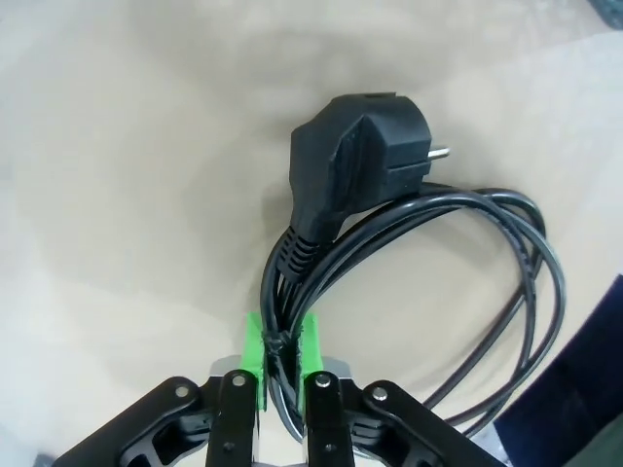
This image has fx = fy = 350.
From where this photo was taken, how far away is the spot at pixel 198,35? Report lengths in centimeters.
12.5 centimeters
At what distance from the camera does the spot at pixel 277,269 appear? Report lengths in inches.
5.2 inches
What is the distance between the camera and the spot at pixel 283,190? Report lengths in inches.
5.8 inches
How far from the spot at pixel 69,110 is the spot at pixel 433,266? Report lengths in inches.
7.6 inches
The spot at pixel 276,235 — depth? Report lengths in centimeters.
15.5 centimeters
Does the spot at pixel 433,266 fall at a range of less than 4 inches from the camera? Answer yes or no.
No
